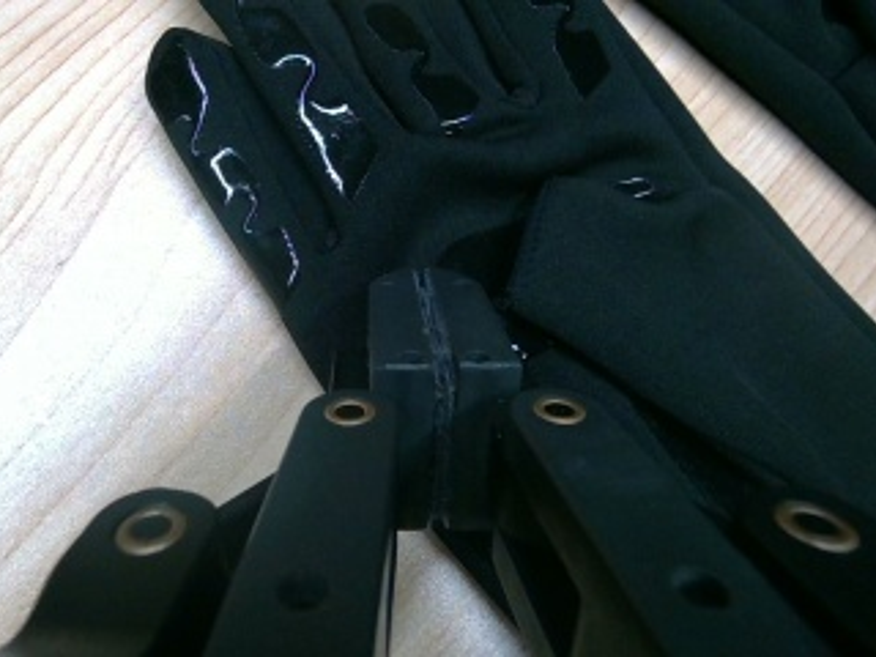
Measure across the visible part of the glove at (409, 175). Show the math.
Physical size ≈ 15.5 cm
Opposite edges: (151, 97), (864, 313)
Apparent size = √((864 - 151)² + (313 - 97)²) = 745 px
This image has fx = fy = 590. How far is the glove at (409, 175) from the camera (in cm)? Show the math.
Depth = focal length · physical size / apparent size = 590 · 15.5 / 745 = 12.3 cm
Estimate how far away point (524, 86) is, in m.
0.13
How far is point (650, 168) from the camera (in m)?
0.13
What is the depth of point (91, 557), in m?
0.06
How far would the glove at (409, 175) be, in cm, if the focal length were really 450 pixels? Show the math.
Depth = focal length · physical size / apparent size = 450 · 15.5 / 745 = 9.4 cm
